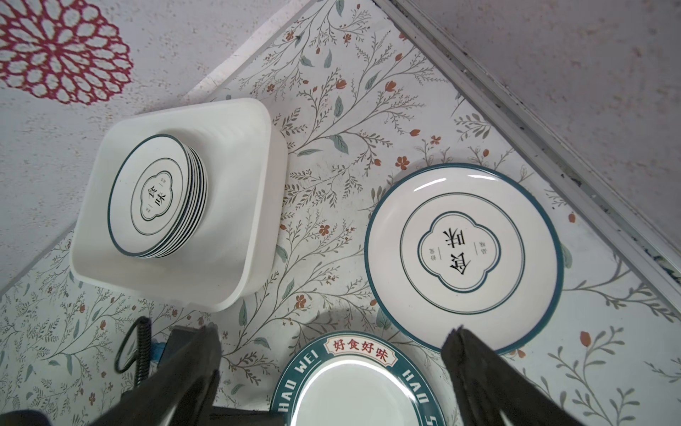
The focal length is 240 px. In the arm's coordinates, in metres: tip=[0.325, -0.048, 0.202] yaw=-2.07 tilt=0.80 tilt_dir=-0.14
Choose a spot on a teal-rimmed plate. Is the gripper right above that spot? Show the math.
Teal-rimmed plate: pixel (351, 380)
Spot straight below the gripper: (397, 303)
Error right in the image ≈ -0.057 m
Error up in the image ≈ -0.078 m
Image right, in the arm's axes = (cos(yaw), sin(yaw)) = (cos(-2.07), sin(-2.07)) = (-0.479, -0.878)
Image up, in the arm's axes = (-sin(yaw), cos(yaw)) = (0.878, -0.479)
Move = error right × image right + error up × image up = -0.057 × (-0.479, -0.878) + (-0.078) × (0.878, -0.479) = (-0.041, 0.087) m
Target = tip + move = (0.325, -0.048) + (-0.041, 0.087) = (0.284, 0.039) m
Length of the move = √((-0.041)² + 0.087²) = 0.096 m
Lined up (within 0.02 m)? 0.096 ≥ 0.02, so no
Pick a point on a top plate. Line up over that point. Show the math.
Top plate: pixel (464, 228)
Spot straight below the gripper: (397, 303)
Error right in the image ≈ 0.076 m
Error up in the image ≈ 0.074 m
Image right, in the arm's axes = (cos(yaw), sin(yaw)) = (cos(-2.07), sin(-2.07)) = (-0.479, -0.878)
Image up, in the arm's axes = (-sin(yaw), cos(yaw)) = (0.878, -0.479)
Move = error right × image right + error up × image up = 0.076 × (-0.479, -0.878) + 0.074 × (0.878, -0.479) = (0.029, -0.102) m
Target = tip + move = (0.325, -0.048) + (0.029, -0.102) = (0.354, -0.150) m
Length of the move = √(0.029² + (-0.102)²) = 0.106 m
Already lined up (within 0.02 m)? 0.106 ≥ 0.02, so no
